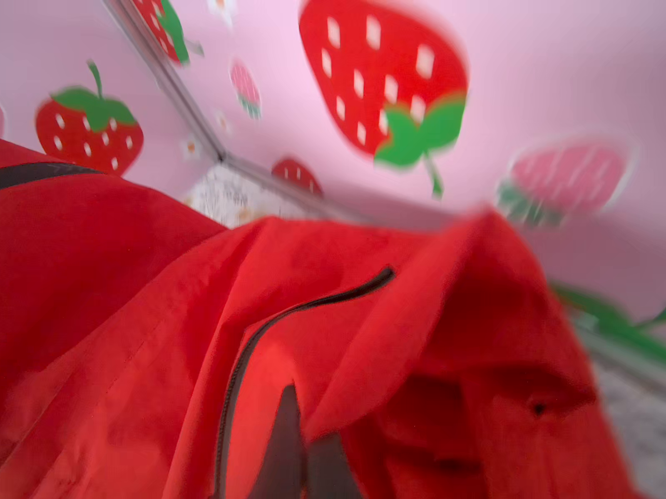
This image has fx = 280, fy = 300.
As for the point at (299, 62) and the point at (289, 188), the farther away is the point at (289, 188).
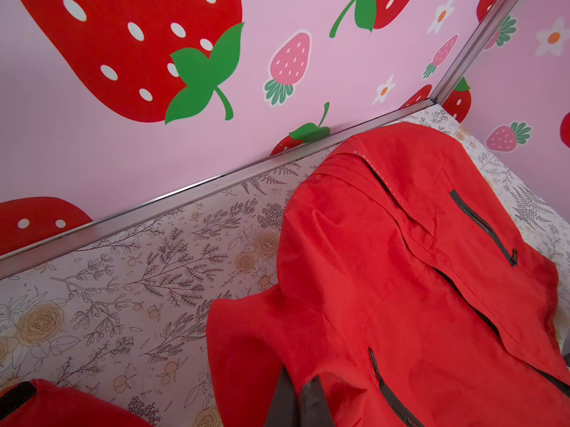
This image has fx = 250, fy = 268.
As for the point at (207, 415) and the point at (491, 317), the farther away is the point at (491, 317).
